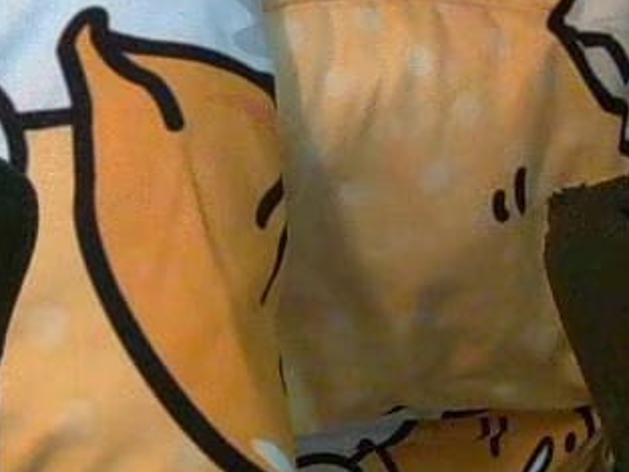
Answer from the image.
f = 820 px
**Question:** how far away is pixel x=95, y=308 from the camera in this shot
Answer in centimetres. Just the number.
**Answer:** 21.3

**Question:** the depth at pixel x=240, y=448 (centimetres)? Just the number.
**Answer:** 20.9

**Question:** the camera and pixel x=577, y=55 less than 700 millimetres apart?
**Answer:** yep

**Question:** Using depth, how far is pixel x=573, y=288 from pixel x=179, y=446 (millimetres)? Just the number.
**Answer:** 132

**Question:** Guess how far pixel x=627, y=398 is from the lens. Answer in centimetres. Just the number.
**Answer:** 9.0

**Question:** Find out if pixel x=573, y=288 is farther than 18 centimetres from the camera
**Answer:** nope

